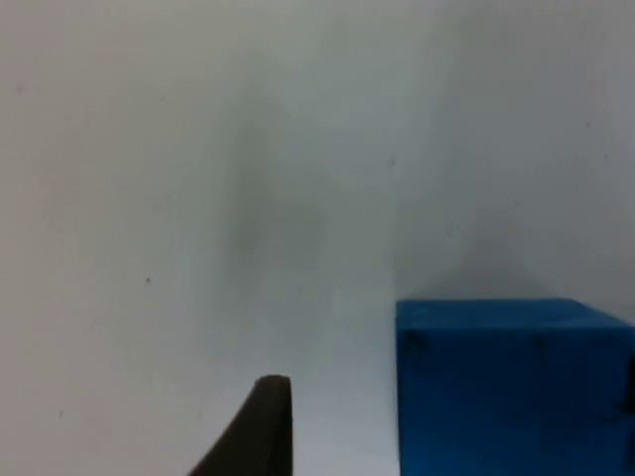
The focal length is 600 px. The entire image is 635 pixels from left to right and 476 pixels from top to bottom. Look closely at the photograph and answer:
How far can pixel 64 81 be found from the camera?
19.3 cm

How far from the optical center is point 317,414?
0.602 ft

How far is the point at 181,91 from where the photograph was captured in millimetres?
188

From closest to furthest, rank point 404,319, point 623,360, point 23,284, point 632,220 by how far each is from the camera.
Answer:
point 623,360 < point 404,319 < point 632,220 < point 23,284

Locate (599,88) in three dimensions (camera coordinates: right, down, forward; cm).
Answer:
(8.0, -4.7, 17.3)

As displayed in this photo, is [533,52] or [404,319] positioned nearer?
[404,319]

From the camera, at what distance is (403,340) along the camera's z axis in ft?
0.42

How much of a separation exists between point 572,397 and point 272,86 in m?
0.12

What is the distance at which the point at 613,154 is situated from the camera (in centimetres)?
17.3

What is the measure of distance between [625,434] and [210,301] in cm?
11.7

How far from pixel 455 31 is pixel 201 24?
7.7 cm

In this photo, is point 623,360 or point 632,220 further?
point 632,220

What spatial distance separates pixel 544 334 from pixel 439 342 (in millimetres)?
21

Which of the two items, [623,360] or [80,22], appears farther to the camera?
[80,22]

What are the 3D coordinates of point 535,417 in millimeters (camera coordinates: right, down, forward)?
(45, 33, 125)

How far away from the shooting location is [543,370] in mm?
125

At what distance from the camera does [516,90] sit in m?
0.18

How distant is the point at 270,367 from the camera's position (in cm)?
18.5

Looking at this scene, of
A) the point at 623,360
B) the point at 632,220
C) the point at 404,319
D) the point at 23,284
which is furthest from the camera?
the point at 23,284

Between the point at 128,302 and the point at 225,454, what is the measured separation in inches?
4.48

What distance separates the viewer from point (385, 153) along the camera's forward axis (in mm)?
181

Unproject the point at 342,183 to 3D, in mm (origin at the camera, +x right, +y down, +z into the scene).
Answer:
(8, -22, 182)
